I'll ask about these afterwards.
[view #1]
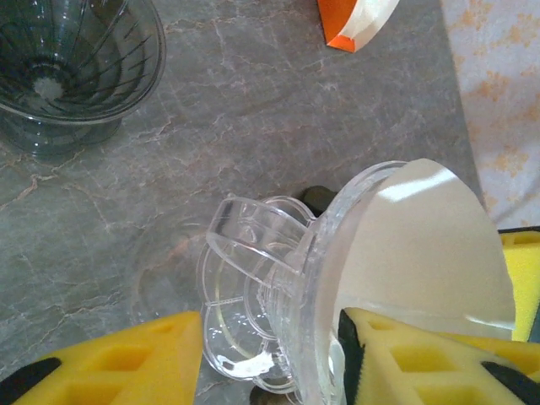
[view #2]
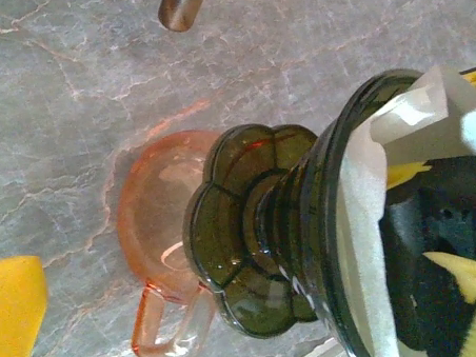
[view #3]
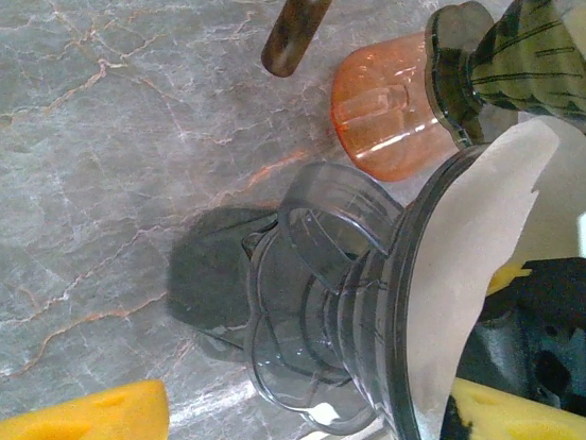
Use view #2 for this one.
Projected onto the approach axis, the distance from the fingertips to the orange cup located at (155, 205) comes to 13.4 cm.
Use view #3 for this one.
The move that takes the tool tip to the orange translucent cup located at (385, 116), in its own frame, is 5.4 cm to the right, 3.2 cm up and 19.3 cm forward.
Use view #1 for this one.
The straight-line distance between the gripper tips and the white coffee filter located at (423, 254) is 11.0 cm.
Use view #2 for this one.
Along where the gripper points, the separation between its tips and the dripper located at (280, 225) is 4.9 cm.
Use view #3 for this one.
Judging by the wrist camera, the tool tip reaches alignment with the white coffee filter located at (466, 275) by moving up.
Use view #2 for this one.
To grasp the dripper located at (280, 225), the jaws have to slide right.
